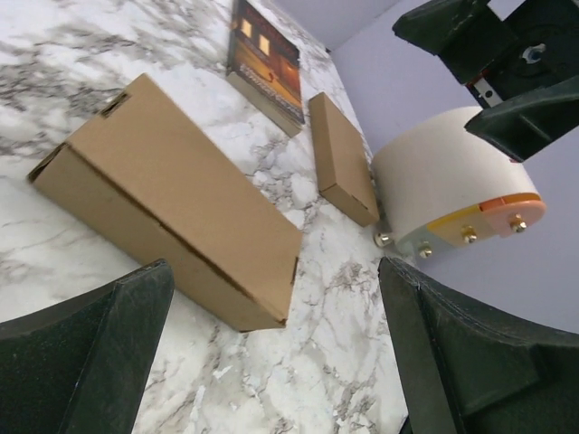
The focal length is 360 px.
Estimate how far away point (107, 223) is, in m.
0.215
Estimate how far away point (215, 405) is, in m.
0.248
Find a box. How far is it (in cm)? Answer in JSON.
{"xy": [139, 174], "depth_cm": 20.4}
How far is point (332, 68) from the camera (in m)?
0.834
